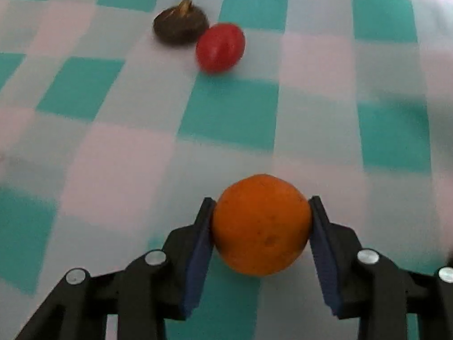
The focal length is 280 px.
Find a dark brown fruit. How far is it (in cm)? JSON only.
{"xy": [183, 22], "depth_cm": 17.4}
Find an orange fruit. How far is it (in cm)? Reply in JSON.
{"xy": [260, 217], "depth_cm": 9.6}
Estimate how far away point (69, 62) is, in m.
0.166
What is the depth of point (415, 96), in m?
0.173
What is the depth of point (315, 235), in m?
0.098
